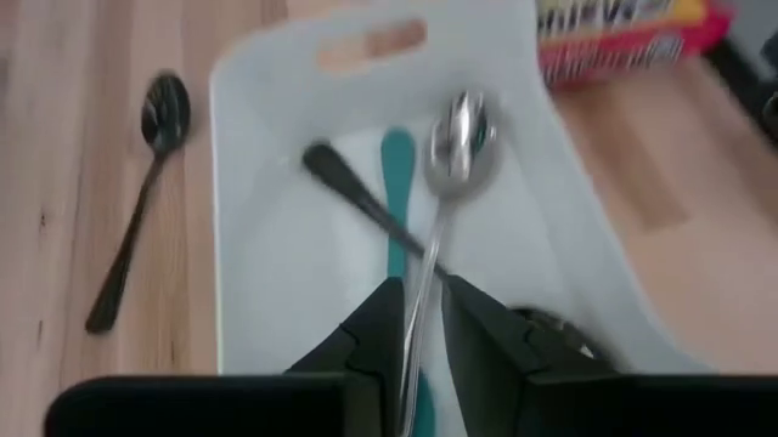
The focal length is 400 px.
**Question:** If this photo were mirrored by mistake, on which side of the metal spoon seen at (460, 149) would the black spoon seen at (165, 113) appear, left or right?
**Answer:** Right

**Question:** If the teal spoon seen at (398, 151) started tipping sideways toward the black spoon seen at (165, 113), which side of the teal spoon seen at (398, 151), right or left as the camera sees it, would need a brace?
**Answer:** Left

